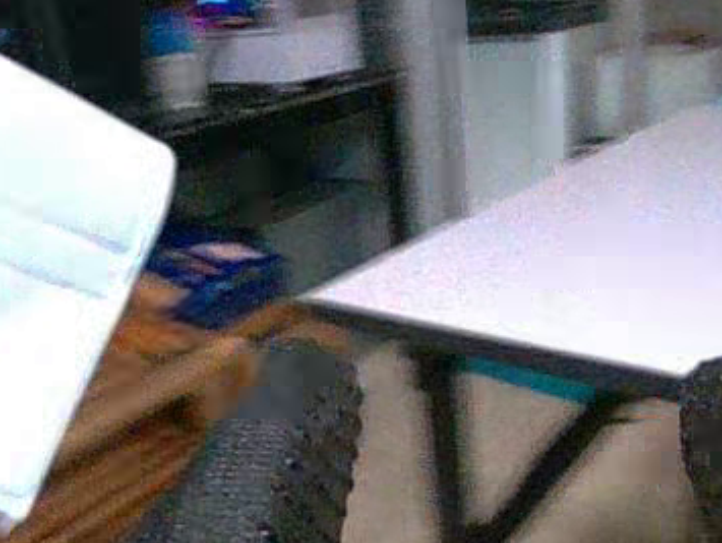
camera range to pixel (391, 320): 48 centimeters
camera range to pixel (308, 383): 9 centimeters
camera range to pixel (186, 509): 7 centimeters
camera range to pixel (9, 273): 15 centimeters
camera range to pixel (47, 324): 16 centimeters
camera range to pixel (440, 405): 52 centimeters
